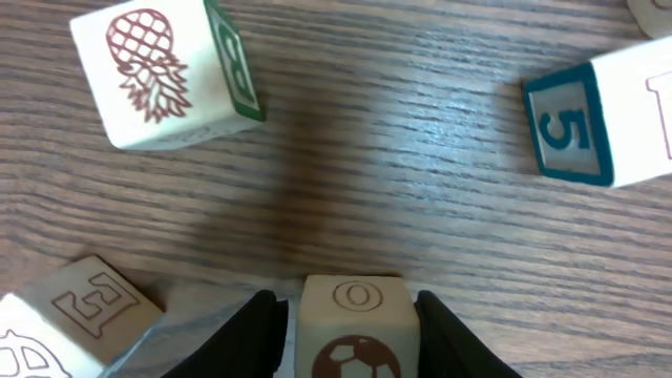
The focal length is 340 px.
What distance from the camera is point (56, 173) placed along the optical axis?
0.358 feet

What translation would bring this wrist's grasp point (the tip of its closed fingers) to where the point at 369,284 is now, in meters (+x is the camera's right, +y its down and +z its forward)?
(0.010, -0.007, 0.001)

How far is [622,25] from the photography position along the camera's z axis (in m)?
0.099

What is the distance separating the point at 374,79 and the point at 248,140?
4.3 cm

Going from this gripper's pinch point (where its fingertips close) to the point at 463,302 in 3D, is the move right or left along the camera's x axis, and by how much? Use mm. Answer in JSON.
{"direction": "right", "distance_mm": 42}

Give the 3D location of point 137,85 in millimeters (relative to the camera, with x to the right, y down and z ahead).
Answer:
(-44, -23, 75)

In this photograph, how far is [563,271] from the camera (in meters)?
0.108

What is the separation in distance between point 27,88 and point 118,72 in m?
0.058

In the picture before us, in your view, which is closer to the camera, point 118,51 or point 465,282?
point 118,51

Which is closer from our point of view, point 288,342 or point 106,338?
point 106,338

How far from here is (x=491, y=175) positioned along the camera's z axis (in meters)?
0.105

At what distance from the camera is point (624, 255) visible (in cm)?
10.7

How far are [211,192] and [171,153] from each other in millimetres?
17

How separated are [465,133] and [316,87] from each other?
4.8cm

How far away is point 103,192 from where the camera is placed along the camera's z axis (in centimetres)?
10.9

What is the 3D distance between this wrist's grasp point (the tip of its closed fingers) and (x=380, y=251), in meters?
0.025

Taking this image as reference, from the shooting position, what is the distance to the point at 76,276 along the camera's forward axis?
9.9 cm

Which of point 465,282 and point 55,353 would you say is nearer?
point 55,353

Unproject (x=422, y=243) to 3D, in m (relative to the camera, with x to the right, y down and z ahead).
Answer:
(0.027, 0.017, 0.108)

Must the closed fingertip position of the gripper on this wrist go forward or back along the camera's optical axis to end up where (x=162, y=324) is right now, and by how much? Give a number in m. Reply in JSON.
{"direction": "forward", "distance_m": 0.019}

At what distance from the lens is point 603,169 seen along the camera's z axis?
0.077 meters

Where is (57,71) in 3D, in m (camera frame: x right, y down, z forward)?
(-0.087, -0.037, 0.105)

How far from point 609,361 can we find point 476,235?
63 millimetres

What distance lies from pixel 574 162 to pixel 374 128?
0.054 meters

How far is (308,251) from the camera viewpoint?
0.110 m
